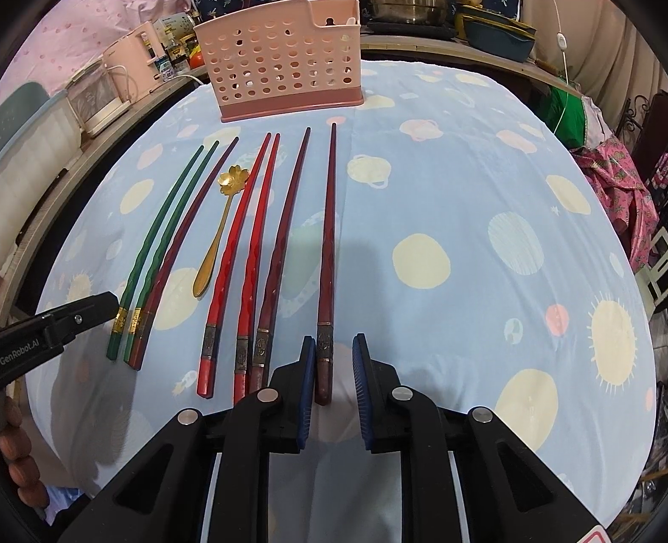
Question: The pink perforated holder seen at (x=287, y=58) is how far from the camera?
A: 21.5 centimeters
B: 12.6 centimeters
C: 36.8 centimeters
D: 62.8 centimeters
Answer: A: 21.5 centimeters

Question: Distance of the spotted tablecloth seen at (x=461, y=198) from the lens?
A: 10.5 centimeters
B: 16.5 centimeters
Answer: B: 16.5 centimeters

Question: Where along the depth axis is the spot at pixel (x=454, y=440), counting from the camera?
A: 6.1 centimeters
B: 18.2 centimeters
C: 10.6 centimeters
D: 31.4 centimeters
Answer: A: 6.1 centimeters

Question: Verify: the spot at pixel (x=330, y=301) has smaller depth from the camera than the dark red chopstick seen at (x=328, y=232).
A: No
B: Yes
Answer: B: Yes

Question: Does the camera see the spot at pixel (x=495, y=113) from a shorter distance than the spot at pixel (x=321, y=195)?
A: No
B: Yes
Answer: A: No

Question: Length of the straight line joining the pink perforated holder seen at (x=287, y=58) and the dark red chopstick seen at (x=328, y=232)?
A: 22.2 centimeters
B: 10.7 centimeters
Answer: A: 22.2 centimeters

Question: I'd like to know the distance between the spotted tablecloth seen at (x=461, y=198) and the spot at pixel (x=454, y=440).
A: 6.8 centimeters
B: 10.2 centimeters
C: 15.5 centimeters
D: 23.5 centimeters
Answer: C: 15.5 centimeters

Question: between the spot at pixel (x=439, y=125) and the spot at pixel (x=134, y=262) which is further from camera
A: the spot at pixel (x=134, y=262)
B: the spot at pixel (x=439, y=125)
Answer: B: the spot at pixel (x=439, y=125)

